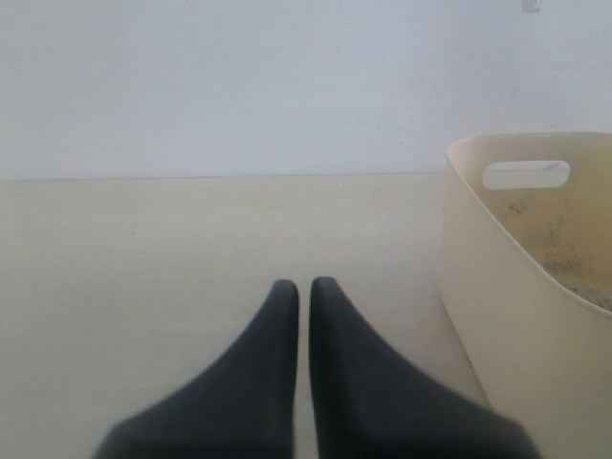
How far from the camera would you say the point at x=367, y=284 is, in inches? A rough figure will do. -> Estimated at 18 in.
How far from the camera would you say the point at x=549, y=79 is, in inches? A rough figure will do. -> Estimated at 25 in.
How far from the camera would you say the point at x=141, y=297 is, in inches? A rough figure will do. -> Estimated at 18 in.
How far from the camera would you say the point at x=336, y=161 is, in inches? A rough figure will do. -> Estimated at 27 in.
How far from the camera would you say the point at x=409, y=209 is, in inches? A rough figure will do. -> Estimated at 24 in.
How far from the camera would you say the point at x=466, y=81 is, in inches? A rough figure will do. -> Estimated at 25 in.
